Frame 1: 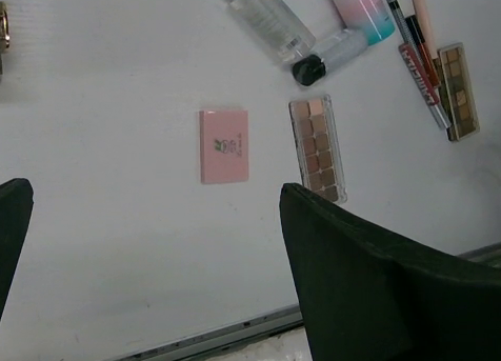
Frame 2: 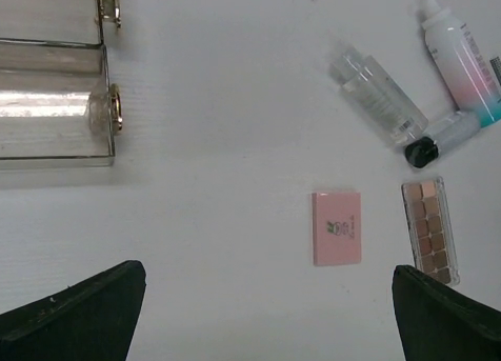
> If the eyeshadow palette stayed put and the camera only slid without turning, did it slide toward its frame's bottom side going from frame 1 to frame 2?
no
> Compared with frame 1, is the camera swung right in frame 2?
no
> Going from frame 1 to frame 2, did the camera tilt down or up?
up
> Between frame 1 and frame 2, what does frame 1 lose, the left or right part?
left
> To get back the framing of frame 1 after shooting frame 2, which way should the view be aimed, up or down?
down
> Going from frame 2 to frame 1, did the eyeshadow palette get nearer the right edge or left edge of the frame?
left edge
